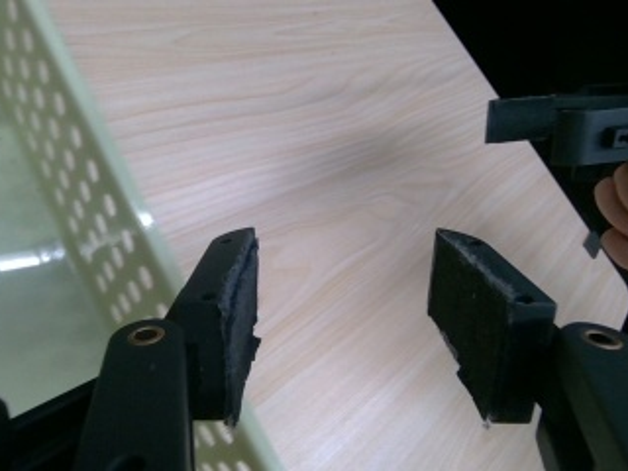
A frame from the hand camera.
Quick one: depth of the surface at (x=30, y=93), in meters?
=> Approx. 0.178 m.
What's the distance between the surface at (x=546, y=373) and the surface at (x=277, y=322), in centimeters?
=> Approx. 19.2 cm.
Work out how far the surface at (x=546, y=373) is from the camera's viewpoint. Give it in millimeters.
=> Approx. 70 mm.
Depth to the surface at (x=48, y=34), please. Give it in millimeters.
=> Approx. 153 mm.
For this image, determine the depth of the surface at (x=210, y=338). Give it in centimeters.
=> Approx. 7.4 cm.
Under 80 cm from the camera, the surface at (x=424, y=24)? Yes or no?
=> Yes.
